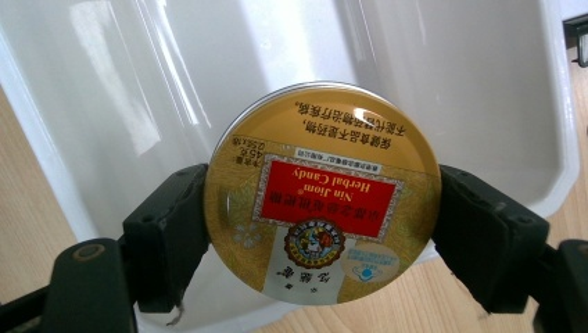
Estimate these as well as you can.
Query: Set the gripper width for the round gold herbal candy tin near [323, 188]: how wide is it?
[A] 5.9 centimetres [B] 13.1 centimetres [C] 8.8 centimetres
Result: [A]
